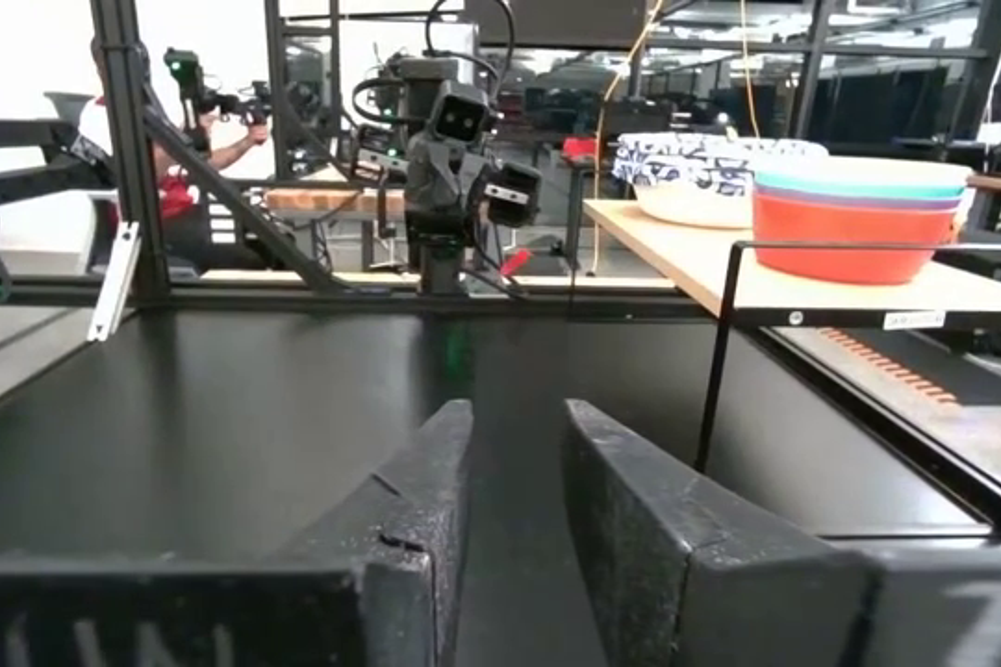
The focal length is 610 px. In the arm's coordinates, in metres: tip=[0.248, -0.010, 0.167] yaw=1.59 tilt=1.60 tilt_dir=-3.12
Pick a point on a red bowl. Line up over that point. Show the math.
Red bowl: pixel (790, 221)
Going straight down, the gripper lands: below the image
Gap right in the image ≈ 0.182 m
Gap up in the image ≈ 0.267 m
Image right, in the arm's axes = (cos(yaw), sin(yaw)) = (cos(1.59), sin(1.59)) = (-0.019, 1.000)
Image up, in the arm's axes = (-sin(yaw), cos(yaw)) = (-1.000, -0.019)
Move = gap right · image right + gap up · image up = 0.182 · (-0.019, 1.000) + 0.267 · (-1.000, -0.019) = (-0.270, 0.177) m
Goal = tip + move = (0.248, -0.010) + (-0.270, 0.177) = (-0.022, 0.167) m
Length of the move = √((-0.270)² + 0.177²) = 0.323 m
Lined up to begin with (within 0.02 m)? 0.323 ≥ 0.02, so no
